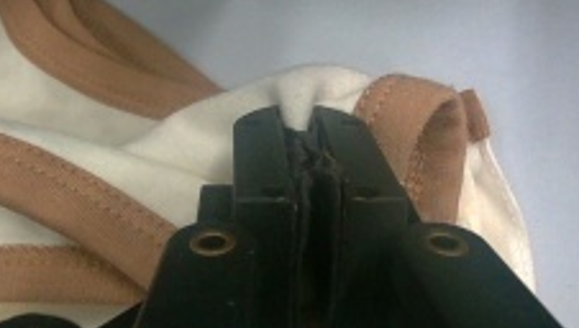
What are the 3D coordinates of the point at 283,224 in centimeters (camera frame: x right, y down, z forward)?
(-0.1, 0.8, 7.9)

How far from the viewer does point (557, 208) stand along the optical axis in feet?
0.443

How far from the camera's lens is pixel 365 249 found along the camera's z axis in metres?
0.079

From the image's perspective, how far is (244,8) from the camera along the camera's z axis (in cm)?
15.7

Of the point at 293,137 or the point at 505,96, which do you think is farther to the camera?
the point at 505,96

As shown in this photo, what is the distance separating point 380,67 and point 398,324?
87mm

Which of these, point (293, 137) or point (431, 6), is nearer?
point (293, 137)

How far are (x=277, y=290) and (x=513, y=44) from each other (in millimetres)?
104

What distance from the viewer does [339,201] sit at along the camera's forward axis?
0.081m

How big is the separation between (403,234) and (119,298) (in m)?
0.061

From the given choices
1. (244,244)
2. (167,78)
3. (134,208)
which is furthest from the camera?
(167,78)

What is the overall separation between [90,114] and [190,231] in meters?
0.088

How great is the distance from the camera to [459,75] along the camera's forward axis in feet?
0.482

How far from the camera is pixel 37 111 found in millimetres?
148

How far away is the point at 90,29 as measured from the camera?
155mm

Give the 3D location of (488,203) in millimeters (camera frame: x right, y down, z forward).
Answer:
(44, 9, 128)

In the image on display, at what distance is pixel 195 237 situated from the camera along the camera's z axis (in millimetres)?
73

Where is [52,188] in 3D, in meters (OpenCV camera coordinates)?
(-0.044, 0.005, 0.101)

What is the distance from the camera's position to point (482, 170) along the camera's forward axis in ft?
0.435

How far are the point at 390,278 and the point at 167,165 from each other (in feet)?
0.185

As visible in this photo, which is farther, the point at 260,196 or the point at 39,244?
the point at 39,244

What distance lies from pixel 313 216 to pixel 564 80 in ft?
0.304

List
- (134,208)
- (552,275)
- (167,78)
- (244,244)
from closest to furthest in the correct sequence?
1. (244,244)
2. (134,208)
3. (552,275)
4. (167,78)
